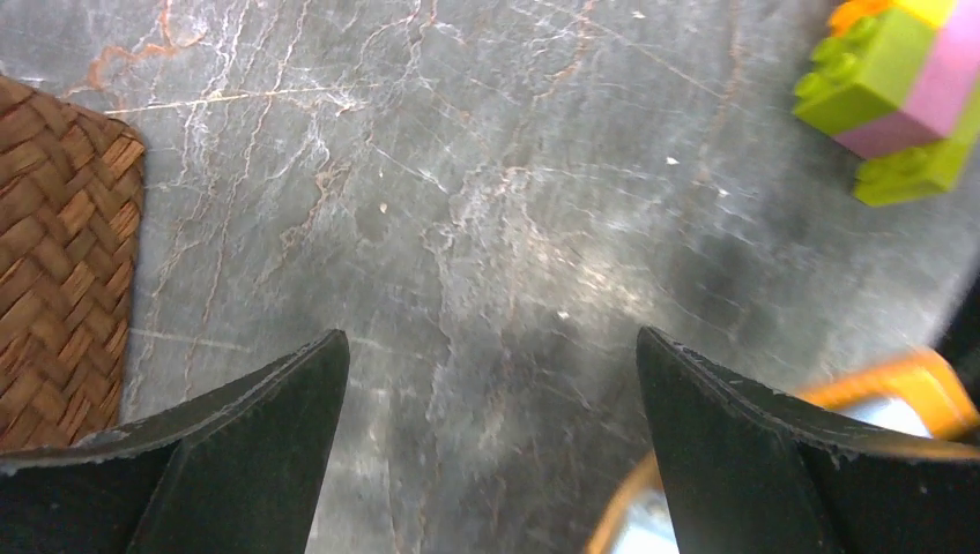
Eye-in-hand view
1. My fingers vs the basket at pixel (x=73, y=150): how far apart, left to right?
In the left-right direction, the basket at pixel (x=73, y=150) is displaced from the claw by 11.6 cm to the left.
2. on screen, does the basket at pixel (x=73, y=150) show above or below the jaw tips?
The basket at pixel (x=73, y=150) appears above the jaw tips in the picture.
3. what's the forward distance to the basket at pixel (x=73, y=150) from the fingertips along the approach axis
In the gripper's forward direction, the gap from the tips to the basket at pixel (x=73, y=150) measures 3.5 cm.
